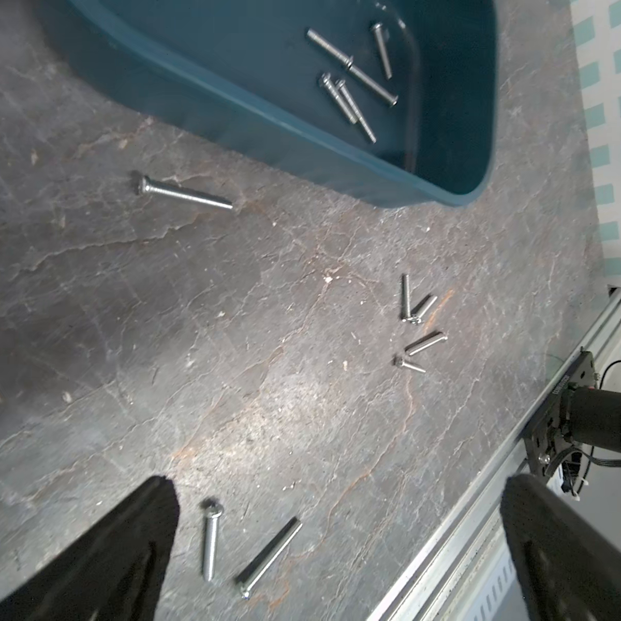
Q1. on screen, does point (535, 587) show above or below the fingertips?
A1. In the image, point (535, 587) is below the fingertips.

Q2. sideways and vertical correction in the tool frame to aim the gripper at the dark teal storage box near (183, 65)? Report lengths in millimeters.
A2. Move the gripper 47 millimeters to the left and 101 millimeters up.

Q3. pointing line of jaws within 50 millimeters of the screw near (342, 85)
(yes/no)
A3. no

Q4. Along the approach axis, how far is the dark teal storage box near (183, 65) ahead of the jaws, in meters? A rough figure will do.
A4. 0.07 meters from the fingertips.

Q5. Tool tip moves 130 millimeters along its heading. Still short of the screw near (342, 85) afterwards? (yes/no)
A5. yes

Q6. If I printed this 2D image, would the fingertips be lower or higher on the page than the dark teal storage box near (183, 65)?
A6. In the 2D image, the fingertips appear lower than the dark teal storage box near (183, 65).

